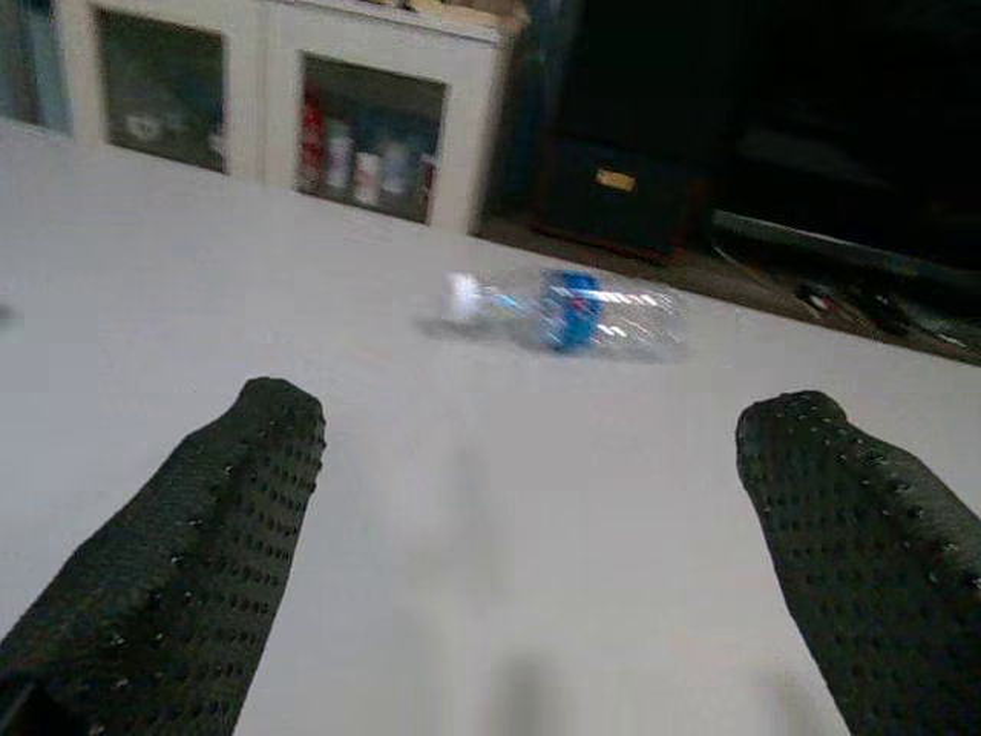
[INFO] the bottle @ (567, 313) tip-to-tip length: 159 millimeters
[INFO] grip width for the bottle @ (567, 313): 51 millimeters
